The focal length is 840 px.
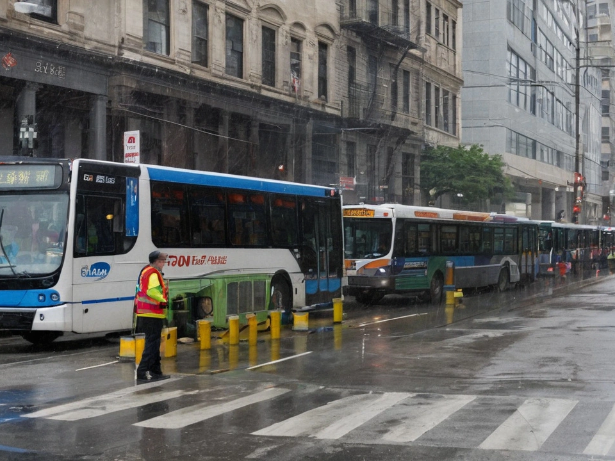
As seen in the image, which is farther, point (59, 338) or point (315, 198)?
point (315, 198)

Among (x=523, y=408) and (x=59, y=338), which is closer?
(x=523, y=408)

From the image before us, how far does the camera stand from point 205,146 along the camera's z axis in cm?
2885

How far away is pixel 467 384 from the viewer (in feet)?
34.4

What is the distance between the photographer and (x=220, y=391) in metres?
10.2

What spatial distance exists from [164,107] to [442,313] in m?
11.3

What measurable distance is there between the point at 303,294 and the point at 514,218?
1557 cm

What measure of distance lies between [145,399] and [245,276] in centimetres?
735

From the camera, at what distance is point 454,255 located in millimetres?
27031

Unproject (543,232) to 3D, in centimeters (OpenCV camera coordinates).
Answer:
(1207, 11, 4278)

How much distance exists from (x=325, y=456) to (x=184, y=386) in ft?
13.4

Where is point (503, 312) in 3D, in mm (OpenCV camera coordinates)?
(4982, 2073, 21255)

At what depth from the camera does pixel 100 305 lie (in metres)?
14.3

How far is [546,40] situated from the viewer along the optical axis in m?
71.1

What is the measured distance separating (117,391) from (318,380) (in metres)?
2.53

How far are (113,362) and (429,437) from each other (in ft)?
22.1

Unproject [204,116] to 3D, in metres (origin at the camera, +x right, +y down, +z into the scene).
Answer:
(-3.51, -3.91, 28.94)

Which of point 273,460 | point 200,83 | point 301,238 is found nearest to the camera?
point 273,460

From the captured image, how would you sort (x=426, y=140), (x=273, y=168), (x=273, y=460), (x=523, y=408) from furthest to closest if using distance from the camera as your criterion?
(x=426, y=140) → (x=273, y=168) → (x=523, y=408) → (x=273, y=460)

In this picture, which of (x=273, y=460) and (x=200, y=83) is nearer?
(x=273, y=460)

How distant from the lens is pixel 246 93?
29.9 metres

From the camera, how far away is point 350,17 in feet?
121

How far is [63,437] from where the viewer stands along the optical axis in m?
7.76
